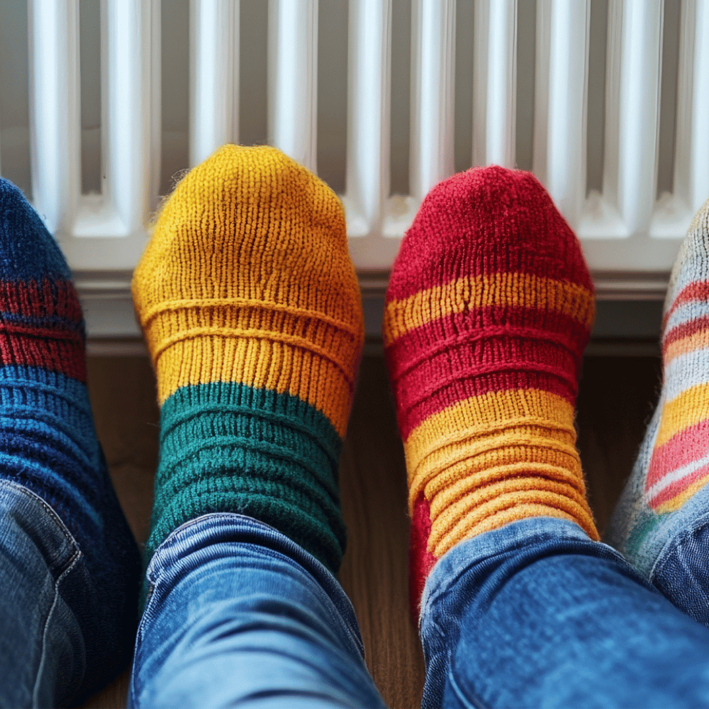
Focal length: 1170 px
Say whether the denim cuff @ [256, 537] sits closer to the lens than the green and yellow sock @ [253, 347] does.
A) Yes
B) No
A
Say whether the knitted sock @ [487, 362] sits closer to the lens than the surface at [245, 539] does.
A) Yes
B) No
B
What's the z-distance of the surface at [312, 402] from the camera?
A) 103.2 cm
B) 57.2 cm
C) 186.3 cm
B
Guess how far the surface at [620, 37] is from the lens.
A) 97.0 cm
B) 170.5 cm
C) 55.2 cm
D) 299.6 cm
C
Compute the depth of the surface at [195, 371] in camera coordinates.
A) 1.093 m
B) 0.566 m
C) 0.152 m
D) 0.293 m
B
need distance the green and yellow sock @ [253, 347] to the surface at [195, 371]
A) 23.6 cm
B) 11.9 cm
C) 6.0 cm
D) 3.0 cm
D
